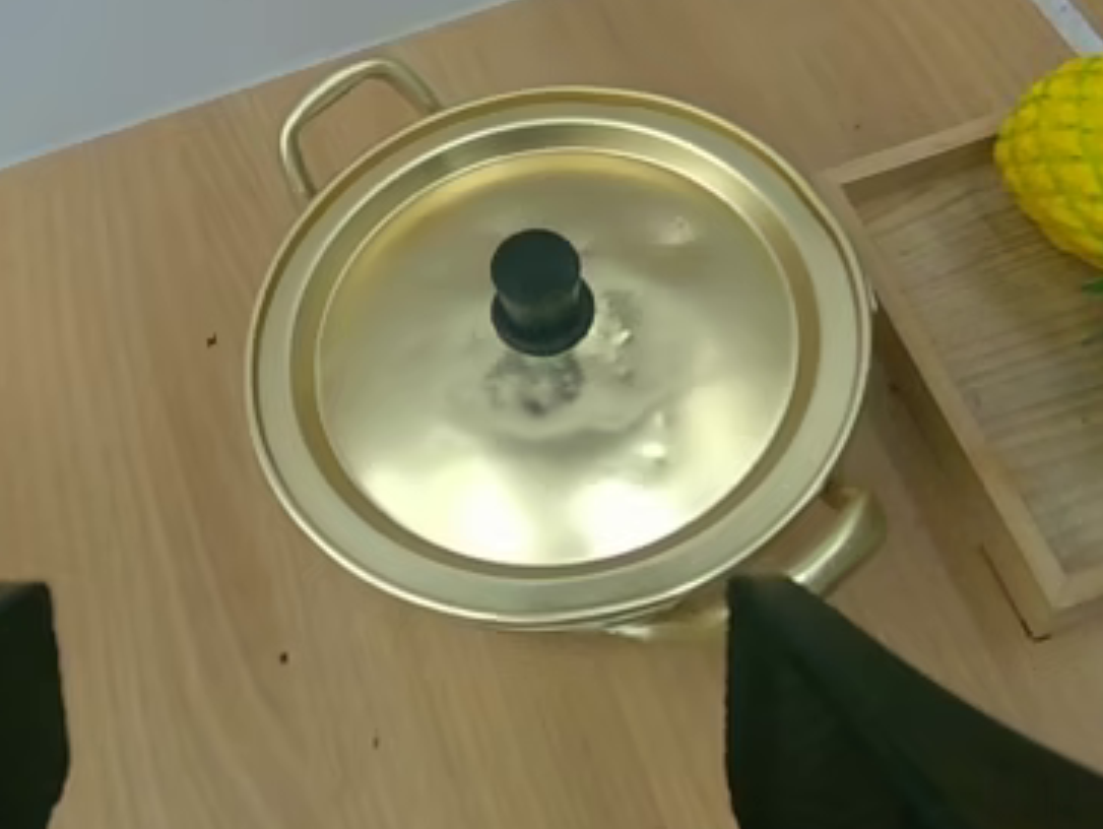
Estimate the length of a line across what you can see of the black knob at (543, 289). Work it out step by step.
Real size ≈ 3.4 cm
Edge pixels: (543, 230), (543, 358)
Apparent size = 358 - 230 = 128 px
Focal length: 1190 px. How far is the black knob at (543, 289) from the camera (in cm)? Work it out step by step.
Depth = focal length · real size / apparent size = 1190 · 3.4 / 128 = 31.6 cm
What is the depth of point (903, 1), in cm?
46.7
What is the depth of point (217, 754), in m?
0.351
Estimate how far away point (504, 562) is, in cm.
29.6
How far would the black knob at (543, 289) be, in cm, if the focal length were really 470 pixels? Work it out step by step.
Depth = focal length · real size / apparent size = 470 · 3.4 / 128 = 12.5 cm
